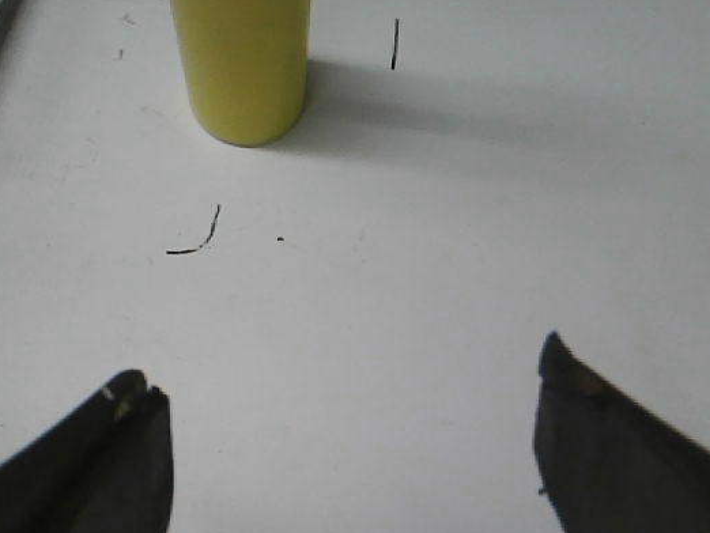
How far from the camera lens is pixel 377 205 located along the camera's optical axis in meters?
0.355

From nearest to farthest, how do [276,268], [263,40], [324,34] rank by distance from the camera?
[263,40] < [276,268] < [324,34]

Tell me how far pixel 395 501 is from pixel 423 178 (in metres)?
0.164

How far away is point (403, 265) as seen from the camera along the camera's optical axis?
34.4cm

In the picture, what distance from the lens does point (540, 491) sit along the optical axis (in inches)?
12.22

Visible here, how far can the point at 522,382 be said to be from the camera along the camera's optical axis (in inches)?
12.91

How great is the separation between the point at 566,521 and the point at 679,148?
1.113ft

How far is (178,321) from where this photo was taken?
0.321m

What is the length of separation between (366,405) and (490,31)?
0.791 ft

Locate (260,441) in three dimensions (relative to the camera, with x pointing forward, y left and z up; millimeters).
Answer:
(305, 42, -78)

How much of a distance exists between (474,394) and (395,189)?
0.114 m

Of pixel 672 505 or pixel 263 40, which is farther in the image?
pixel 263 40

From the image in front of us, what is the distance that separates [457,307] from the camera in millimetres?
339

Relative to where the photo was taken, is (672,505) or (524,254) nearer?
(672,505)

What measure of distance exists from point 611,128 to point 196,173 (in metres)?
0.237

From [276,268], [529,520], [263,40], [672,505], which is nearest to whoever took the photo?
[672,505]

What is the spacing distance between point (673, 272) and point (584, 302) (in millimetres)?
54

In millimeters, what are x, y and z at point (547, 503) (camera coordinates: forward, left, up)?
(309, -85, -105)

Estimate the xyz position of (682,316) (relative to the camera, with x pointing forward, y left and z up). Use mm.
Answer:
(350, -166, -25)

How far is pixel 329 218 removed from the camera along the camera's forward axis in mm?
350

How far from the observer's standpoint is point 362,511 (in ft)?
0.980

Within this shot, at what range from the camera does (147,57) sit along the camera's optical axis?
373 millimetres
